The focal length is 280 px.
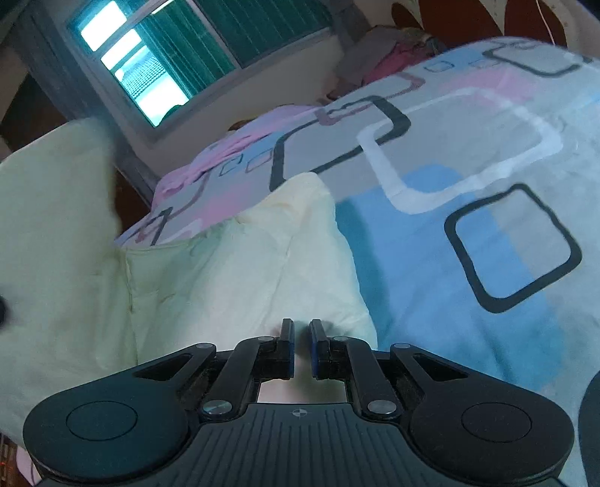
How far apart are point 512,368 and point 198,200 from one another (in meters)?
0.594

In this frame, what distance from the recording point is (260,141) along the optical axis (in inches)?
24.96

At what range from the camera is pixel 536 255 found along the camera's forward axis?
0.492ft

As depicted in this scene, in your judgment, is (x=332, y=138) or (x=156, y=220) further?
(x=156, y=220)

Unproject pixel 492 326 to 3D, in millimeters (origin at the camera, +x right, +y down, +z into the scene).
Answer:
(121, 43, 143)

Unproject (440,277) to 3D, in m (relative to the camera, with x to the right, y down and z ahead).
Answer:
(0.101, 0.013, 0.186)

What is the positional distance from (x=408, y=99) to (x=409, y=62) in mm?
895

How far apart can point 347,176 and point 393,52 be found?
1.145 m

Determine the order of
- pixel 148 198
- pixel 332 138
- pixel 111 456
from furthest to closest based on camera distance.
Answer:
1. pixel 148 198
2. pixel 332 138
3. pixel 111 456

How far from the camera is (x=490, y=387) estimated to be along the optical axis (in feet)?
0.188

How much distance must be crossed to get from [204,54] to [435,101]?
1814 mm

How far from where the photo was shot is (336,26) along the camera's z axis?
1316 millimetres

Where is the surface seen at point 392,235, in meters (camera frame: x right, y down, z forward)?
(0.079, -0.021, 0.235)

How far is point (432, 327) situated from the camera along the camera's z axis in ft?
0.547

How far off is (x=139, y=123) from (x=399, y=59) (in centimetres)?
172.6

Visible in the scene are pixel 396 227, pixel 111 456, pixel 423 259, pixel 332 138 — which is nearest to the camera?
pixel 111 456

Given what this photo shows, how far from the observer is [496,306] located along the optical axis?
149 millimetres

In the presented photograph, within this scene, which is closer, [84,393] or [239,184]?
[84,393]

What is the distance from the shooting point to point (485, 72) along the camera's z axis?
354 millimetres

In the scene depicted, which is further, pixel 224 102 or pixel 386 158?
pixel 224 102

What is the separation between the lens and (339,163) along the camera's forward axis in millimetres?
369

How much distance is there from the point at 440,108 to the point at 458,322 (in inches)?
13.29

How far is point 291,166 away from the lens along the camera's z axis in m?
0.438
